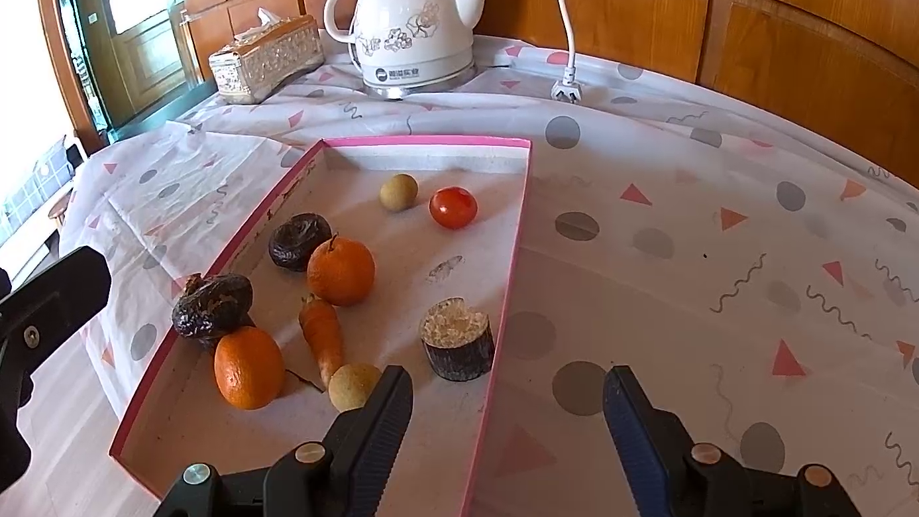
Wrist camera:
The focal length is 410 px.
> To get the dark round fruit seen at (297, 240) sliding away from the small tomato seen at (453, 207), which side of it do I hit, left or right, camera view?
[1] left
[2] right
2
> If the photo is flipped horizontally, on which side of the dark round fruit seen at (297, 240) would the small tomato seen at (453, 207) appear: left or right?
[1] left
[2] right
1
